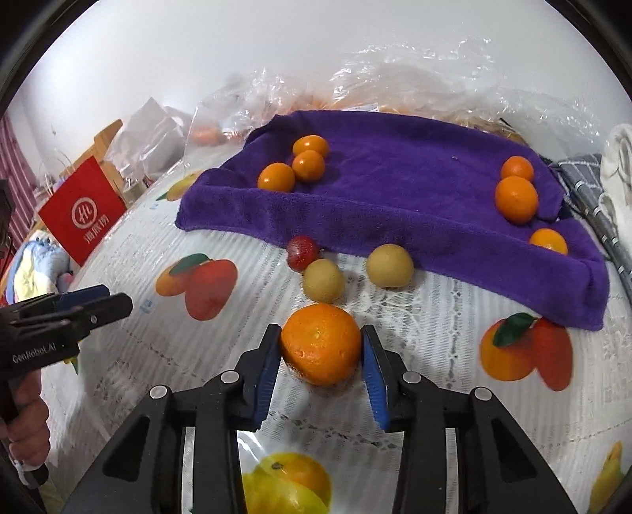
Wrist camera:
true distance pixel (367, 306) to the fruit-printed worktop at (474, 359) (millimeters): 71
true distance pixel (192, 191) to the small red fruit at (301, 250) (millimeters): 129
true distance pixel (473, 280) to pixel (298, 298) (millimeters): 113
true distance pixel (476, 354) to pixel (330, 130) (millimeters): 300
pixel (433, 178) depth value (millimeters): 206
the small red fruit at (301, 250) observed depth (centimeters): 14.9
